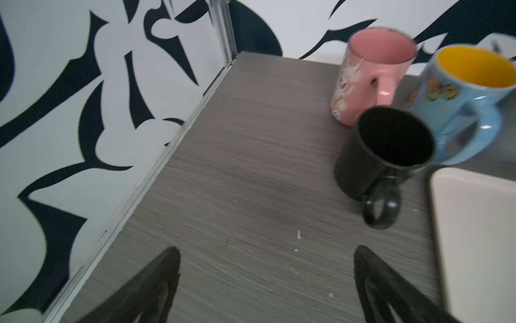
If I wanted my jaws lined up with the black mug located at (382, 168), how far would I slide sideways? Tell me briefly.
Maybe 12.0 cm right.
how much left or right till im lined up with the handle located at (384, 190)
Tell me briefly.
12.3 cm right to line up with the handle located at (384, 190).
How far must the jaws travel forward to reach the level of the black mug located at (382, 168)? Tell me briefly.
About 9.5 cm, forward only.
What is the depth gap between the gripper fingertips and the handle located at (384, 190), along the approach direction only? Tell me briefly.
The handle located at (384, 190): 8.6 cm.
